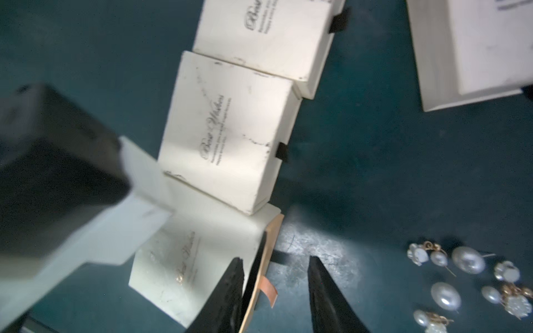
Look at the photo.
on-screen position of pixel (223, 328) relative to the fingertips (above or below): below
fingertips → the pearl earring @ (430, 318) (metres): 0.117
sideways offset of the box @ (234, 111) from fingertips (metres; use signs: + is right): -0.022
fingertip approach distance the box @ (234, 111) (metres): 0.055
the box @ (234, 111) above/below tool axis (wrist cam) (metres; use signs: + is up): 0.063
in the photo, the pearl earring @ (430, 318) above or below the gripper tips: below
